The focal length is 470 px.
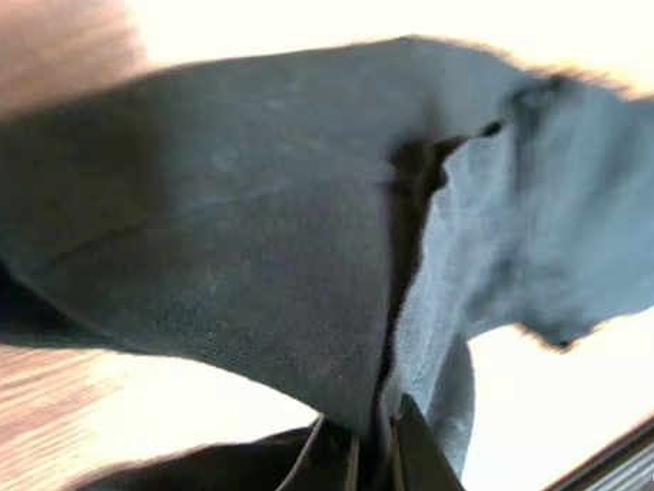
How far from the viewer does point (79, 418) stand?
20.3 cm

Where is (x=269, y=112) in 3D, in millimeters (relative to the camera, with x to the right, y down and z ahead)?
(-21, -49, 176)

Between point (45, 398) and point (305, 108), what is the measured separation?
0.501 feet

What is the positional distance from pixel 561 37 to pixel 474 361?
183 mm

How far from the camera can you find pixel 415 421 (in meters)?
0.076

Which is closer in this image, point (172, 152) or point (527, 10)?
point (172, 152)

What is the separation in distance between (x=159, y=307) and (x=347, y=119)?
0.100m

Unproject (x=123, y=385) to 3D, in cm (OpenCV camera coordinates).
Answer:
(-8.4, 5.9, 20.3)

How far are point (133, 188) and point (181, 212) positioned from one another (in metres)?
0.017

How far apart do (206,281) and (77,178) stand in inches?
2.10

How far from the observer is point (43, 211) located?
0.531 ft

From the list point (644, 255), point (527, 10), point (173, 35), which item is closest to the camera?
point (173, 35)

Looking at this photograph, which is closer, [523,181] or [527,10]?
[527,10]

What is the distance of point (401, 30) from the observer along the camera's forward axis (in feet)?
0.584

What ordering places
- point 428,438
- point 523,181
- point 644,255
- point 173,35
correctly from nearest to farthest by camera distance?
point 428,438 → point 173,35 → point 523,181 → point 644,255

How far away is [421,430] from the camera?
0.239ft

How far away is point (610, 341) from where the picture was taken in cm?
32.5

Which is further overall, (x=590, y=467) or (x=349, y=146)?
(x=590, y=467)

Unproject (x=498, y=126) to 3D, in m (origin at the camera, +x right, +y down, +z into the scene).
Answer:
(0.079, -0.055, 0.208)

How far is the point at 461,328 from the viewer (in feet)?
0.823

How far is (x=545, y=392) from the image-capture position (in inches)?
12.73

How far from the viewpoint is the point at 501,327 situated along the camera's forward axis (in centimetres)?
27.2
